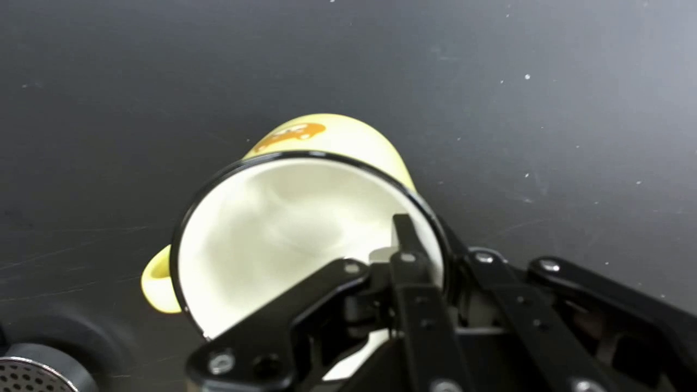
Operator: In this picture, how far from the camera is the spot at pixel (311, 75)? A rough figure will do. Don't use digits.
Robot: nine inches
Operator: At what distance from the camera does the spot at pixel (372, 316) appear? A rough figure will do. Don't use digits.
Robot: five inches
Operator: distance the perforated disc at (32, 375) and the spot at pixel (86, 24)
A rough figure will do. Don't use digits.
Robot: nine inches
